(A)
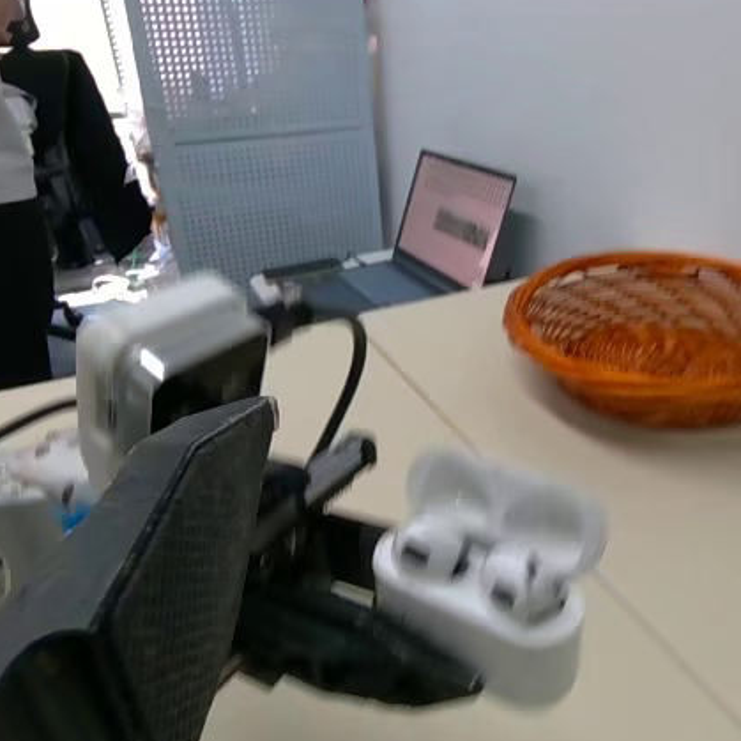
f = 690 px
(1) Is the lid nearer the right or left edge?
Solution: right
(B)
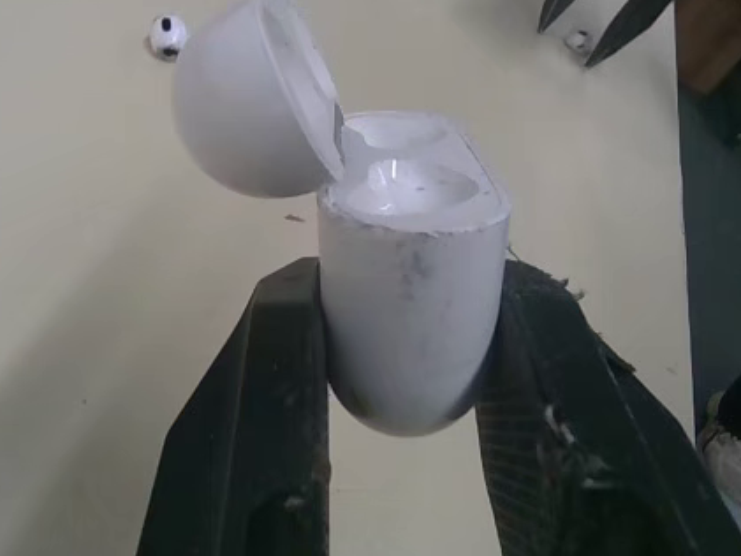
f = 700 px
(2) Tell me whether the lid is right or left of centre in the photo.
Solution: left
